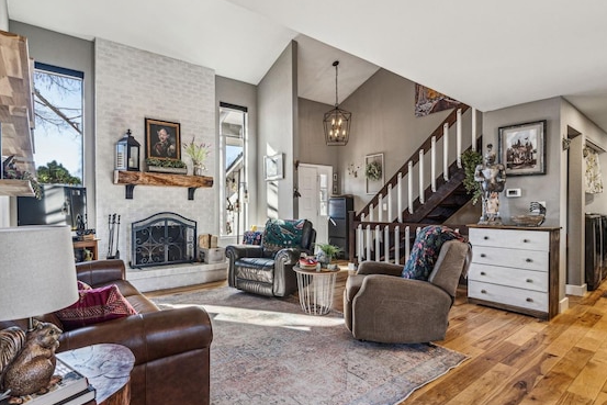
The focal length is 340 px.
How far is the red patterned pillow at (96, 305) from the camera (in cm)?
160.9
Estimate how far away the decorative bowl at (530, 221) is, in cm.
365.3
